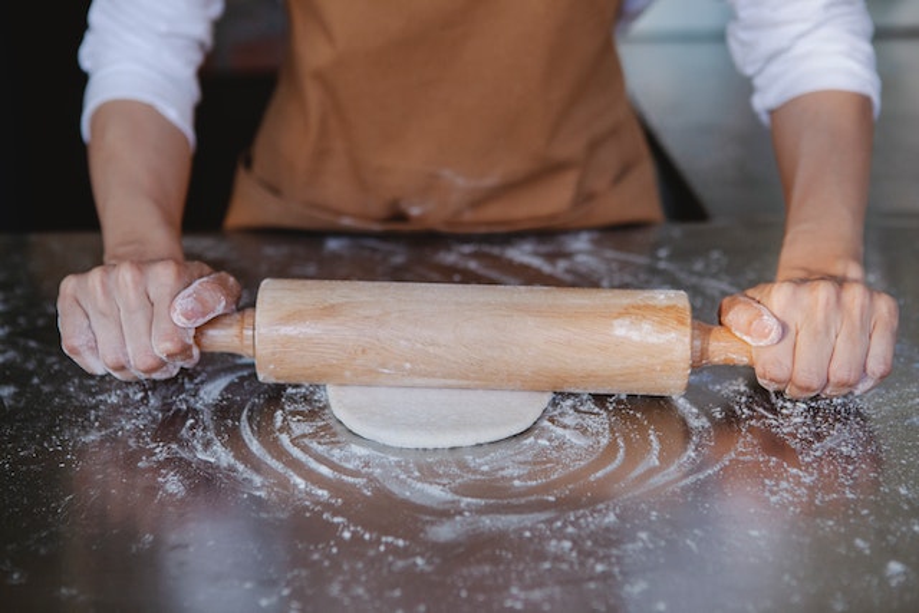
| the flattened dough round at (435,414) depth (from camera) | 0.897 m |
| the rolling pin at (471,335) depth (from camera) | 0.889 m |
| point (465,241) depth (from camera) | 1.203 m |
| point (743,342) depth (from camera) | 0.895 m |
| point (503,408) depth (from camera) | 0.902 m |
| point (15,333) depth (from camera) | 1.026 m |
